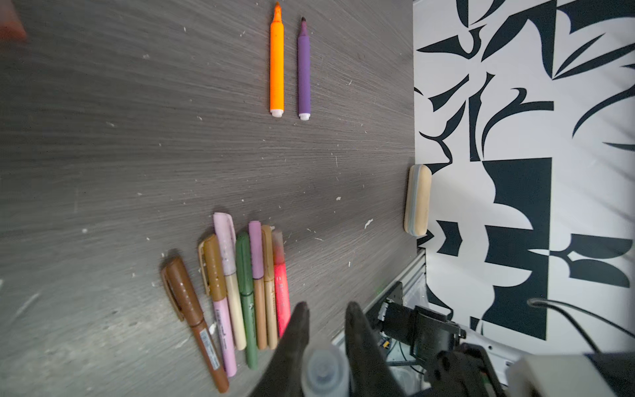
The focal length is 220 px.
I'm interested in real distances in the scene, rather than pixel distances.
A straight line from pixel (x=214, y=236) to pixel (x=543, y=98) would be 72 centimeters long.
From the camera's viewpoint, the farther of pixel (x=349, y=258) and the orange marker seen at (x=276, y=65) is pixel (x=349, y=258).
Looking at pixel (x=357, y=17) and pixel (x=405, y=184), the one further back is pixel (x=405, y=184).
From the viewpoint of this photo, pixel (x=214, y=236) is 21 centimeters away.
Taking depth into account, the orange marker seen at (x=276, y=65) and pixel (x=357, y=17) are 25 centimeters apart.
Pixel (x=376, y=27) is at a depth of 46 centimeters.
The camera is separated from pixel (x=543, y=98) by 52 centimeters.
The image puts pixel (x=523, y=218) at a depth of 56 centimeters.
